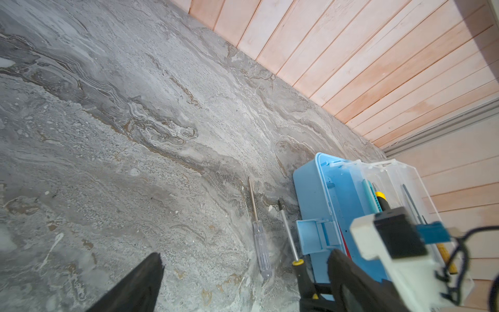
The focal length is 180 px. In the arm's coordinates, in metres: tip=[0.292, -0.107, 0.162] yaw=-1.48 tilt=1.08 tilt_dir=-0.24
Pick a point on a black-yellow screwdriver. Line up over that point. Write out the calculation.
Black-yellow screwdriver: pixel (290, 234)
Where the gripper would land: (177, 266)
Error right in the picture ≈ 0.176 m
Error up in the picture ≈ 0.042 m
Picture right, in the arm's axes = (cos(yaw), sin(yaw)) = (cos(-1.48), sin(-1.48)) = (0.091, -0.996)
Picture up, in the arm's axes = (-sin(yaw), cos(yaw)) = (0.996, 0.091)
Move = error right * picture right + error up * picture up = 0.176 * (0.091, -0.996) + 0.042 * (0.996, 0.091) = (0.058, -0.171) m
Goal = tip + move = (0.292, -0.107) + (0.058, -0.171) = (0.350, -0.278) m
Length of the move = sqrt(0.058^2 + (-0.171)^2) = 0.181 m
Lined up already (within 0.02 m)? 0.181 >= 0.02, so no
